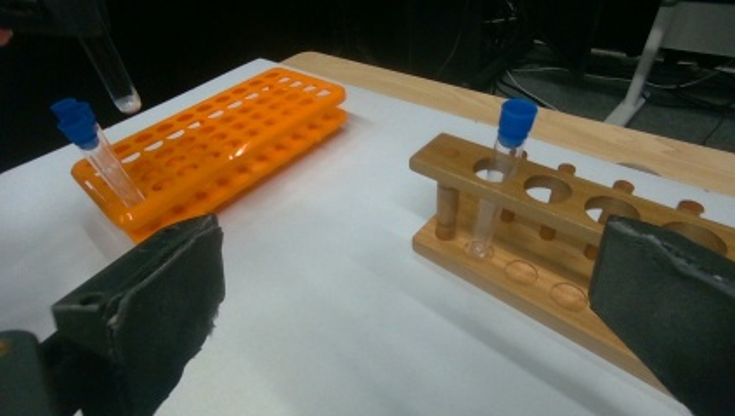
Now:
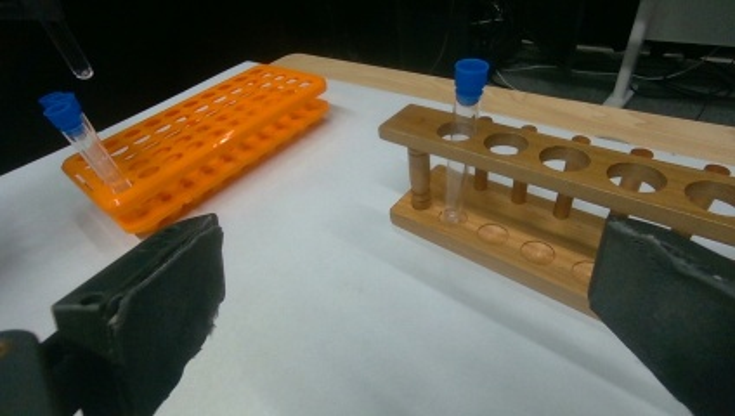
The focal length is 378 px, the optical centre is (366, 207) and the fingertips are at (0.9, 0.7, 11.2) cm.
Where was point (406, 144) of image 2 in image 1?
[437, 179]
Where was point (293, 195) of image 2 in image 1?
[310, 211]
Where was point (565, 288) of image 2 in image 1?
[599, 339]
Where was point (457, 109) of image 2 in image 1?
[498, 148]
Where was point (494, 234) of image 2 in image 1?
[523, 273]
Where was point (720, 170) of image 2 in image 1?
out of view
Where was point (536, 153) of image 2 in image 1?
[581, 203]
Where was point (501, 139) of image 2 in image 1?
[541, 181]
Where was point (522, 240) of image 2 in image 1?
[552, 281]
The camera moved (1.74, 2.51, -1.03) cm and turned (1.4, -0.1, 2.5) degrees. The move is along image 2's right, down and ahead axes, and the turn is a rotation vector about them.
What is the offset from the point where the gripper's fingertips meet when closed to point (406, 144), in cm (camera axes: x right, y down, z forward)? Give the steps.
Match in image 1: (437, 179)
Lens distortion: small
With the camera's turn undone = (437, 179) rotated by (-1.4, 0.1, -2.5) degrees = (436, 185)
Disparity in y = 185 - 144 = 41 px
Pixels from centre = 185 - 207 = -22 px
Depth = (focal length × move down - pixels from centre × move ahead) / disparity = (378 × 2.51 - (-22) × (-1.03)) / 41 = (948.78 - 22.66) / 41 = 926.12 / 41 = 22.6 cm
Right of the camera = (x - centre x) × depth / focal length = (406 - 366) × 22.6 / 378 = 2.4 cm
Down from the camera = (y - centre y) × depth / focal length = (144 - 207) × 22.6 / 378 = -3.8 cm
Offset = (right, down, depth) - fingertips = (2.4, -3.8, 22.6) - (0.9, 0.7, 11.2) = (1.5, -4.5, 11.4) cm
Would closing now pinch that exact spot? no
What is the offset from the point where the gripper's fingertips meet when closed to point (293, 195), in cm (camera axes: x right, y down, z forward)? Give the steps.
Match in image 1: (310, 211)
Lens distortion: small
With the camera's turn undone = (310, 211) rotated by (-1.4, 0.1, -2.5) degrees = (311, 223)
Disparity in y = 223 - 195 = 28 px
Pixels from centre = 223 - 207 = 16 px
Depth = (focal length × move down - pixels from centre × move ahead) / disparity = (378 × 2.51 - 16 × (-1.03)) / 28 = (948.78 - (-16.48)) / 28 = 965.26 / 28 = 34.5 cm
Right of the camera = (x - centre x) × depth / focal length = (293 - 366) × 34.5 / 378 = -6.7 cm
Down from the camera = (y - centre y) × depth / focal length = (195 - 207) × 34.5 / 378 = -1.1 cm
Offset = (right, down, depth) - fingertips = (-6.7, -1.1, 34.5) - (0.9, 0.7, 11.2) = (-7.6, -1.8, 23.3) cm
Would closing now pinch that exact spot? no
